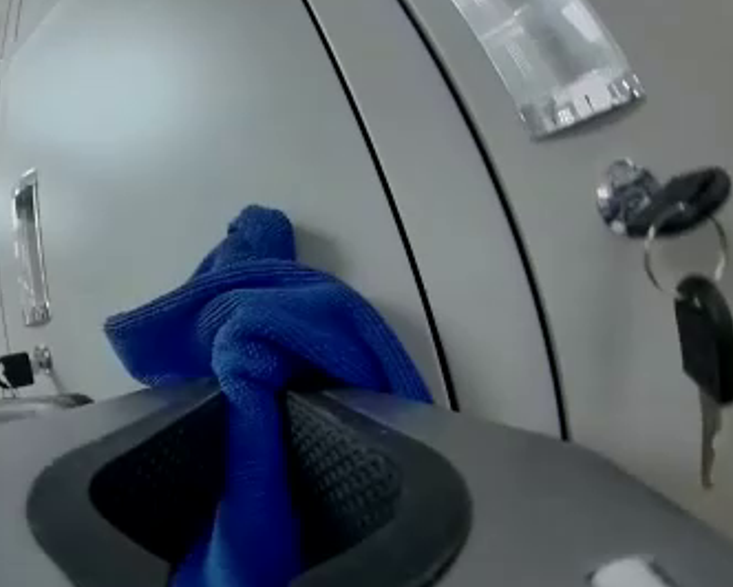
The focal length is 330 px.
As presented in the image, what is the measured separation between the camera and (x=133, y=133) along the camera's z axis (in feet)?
0.394

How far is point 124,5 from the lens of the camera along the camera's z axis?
111mm

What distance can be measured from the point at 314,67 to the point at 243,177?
0.050 meters

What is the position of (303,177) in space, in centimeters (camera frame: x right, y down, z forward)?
(-2.0, -3.9, 10.9)

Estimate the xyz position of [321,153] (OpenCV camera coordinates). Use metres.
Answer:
(-0.014, -0.047, 0.106)

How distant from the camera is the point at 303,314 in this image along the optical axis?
0.102 m

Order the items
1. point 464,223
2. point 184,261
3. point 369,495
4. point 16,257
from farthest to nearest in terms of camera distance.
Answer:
point 16,257, point 184,261, point 464,223, point 369,495

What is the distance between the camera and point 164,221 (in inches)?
4.80

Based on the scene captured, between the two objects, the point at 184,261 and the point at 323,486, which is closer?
the point at 323,486

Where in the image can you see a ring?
[647,261]

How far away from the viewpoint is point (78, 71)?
123mm

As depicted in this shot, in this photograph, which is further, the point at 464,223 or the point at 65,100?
the point at 65,100

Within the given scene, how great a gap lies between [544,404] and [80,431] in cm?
12.1

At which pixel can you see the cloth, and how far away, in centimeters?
[250,310], 9.8 centimeters

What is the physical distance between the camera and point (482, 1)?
3.37 inches

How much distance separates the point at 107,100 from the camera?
0.398ft

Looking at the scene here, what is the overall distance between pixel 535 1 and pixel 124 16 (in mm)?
207

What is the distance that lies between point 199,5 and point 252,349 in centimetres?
15.6

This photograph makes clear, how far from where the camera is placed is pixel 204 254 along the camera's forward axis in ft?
0.394
